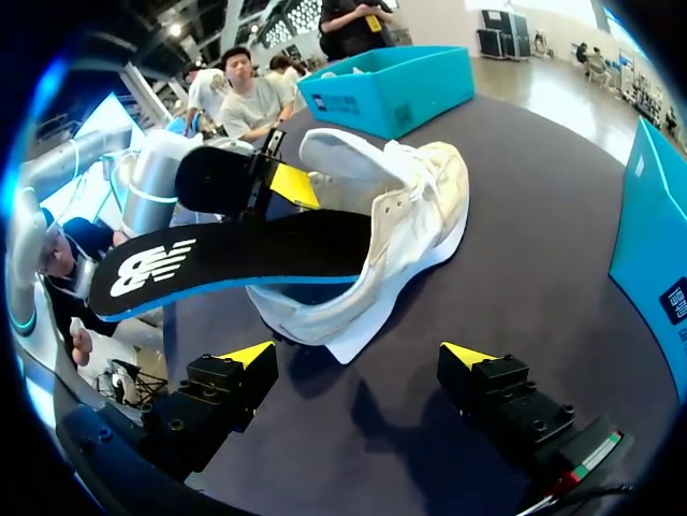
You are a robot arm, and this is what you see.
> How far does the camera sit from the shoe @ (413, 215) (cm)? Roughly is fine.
17 centimeters
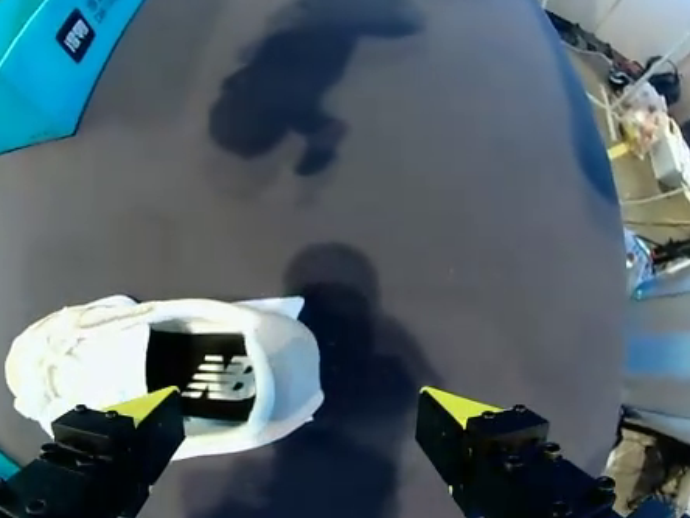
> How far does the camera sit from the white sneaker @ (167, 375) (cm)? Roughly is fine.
18 centimeters
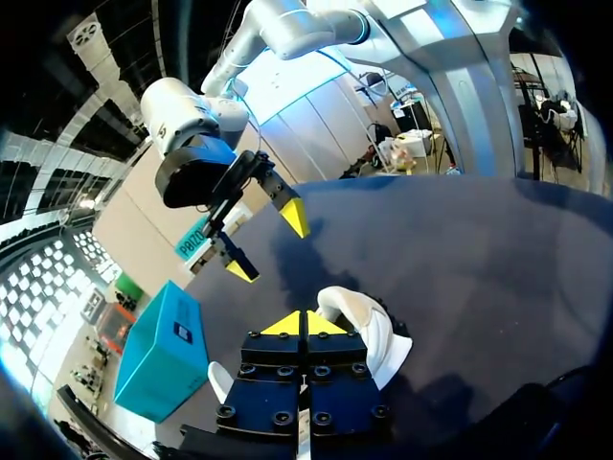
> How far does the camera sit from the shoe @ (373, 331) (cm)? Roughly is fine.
15 centimeters
